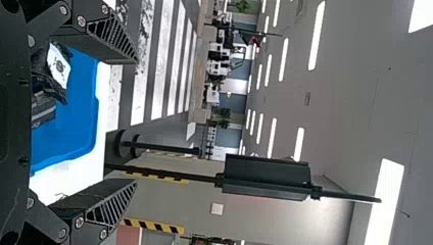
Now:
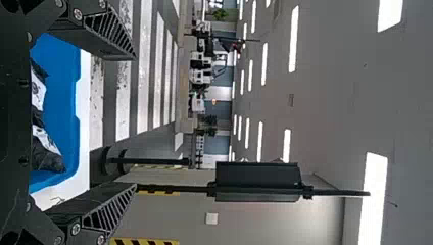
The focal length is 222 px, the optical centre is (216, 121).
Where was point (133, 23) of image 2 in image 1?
[155, 10]
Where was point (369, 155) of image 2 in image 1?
[384, 161]
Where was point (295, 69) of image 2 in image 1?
[315, 68]
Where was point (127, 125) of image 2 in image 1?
[142, 110]
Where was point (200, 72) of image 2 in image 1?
[217, 64]
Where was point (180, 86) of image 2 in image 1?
[196, 76]
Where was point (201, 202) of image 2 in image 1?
[208, 191]
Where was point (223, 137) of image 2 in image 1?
[235, 130]
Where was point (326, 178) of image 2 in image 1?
[336, 180]
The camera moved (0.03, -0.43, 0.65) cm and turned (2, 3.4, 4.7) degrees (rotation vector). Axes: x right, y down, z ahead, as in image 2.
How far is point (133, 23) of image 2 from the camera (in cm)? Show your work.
Same point in image 1: (155, 10)
Lens distortion: small
Without the rotation = (155, 10) rotated by (-2, -3.4, -4.7) degrees = (133, 23)
Parallax in x = 133 − 133 = 0 px, too small to triangulate
Depth by eye ≈ 293.7 cm
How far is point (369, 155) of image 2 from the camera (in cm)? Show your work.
Same point in image 1: (384, 161)
Lens distortion: small
Without the rotation = (384, 161) rotated by (-2, -3.4, -4.7) degrees = (368, 154)
Parallax in x = 368 − 369 = -1 px, too small to triangulate
Depth by eye ≈ 215.7 cm
